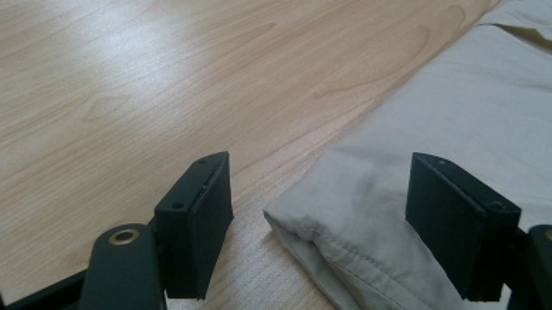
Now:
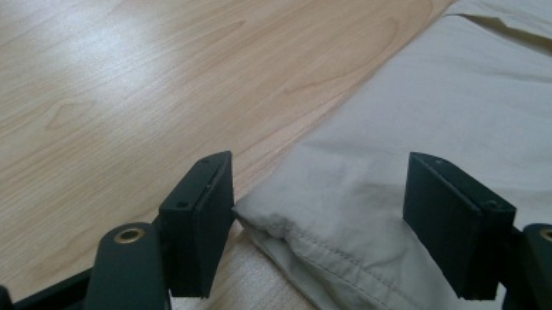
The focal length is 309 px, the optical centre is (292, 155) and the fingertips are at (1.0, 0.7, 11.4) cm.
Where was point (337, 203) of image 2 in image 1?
[368, 210]
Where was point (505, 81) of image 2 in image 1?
[541, 95]
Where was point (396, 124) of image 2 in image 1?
[428, 133]
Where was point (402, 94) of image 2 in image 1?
[434, 103]
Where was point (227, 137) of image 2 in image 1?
[257, 137]
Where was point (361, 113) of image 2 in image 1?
[392, 120]
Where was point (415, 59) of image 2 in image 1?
[447, 68]
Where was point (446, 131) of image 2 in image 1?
[479, 143]
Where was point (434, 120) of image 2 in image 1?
[466, 131]
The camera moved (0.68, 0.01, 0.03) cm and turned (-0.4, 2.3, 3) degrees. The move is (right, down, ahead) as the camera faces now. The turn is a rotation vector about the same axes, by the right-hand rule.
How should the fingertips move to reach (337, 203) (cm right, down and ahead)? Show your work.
Match in image 1: (368, 210)
Lens distortion: small
Without the rotation = (368, 210) rotated by (0.4, -2.3, -3) degrees = (358, 204)
Parallax in x = 358 - 337 = 21 px
Pixels from centre = 358 - 292 = 66 px
Depth = (focal length · move right - pixels from centre · move ahead) / parallax = (309 · 0.68 - 66 · 0.03) / 21 = (210.12 - 1.98) / 21 = 208.14 / 21 = 9.9 cm
Right of the camera = (x - centre x) · depth / focal length = (337 - 292) · 9.9 / 309 = 1.4 cm
Down from the camera = (y - centre y) · depth / focal length = (203 - 155) · 9.9 / 309 = 1.5 cm
Offset = (right, down, depth) - fingertips = (1.4, 1.5, 9.9) - (1.0, 0.7, 11.4) = (0.4, 0.8, -1.5) cm
Between the fingers? yes
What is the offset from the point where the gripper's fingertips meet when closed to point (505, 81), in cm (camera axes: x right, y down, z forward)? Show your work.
Match in image 1: (541, 95)
Lens distortion: small
Without the rotation = (541, 95) rotated by (0.4, -2.3, -3) degrees = (518, 82)
Parallax in x = 518 - 505 = 13 px
Pixels from centre = 518 - 292 = 226 px
Depth = (focal length · move right - pixels from centre · move ahead) / parallax = (309 · 0.68 - 226 · 0.03) / 13 = (210.12 - 6.78) / 13 = 203.34 / 13 = 15.6 cm
Right of the camera ≈ 10.9 cm
Down from the camera ≈ -3.7 cm
Offset = (right, down, depth) - fingertips = (10.9, -3.7, 15.6) - (1.0, 0.7, 11.4) = (9.9, -4.4, 4.2) cm
Between the fingers? no
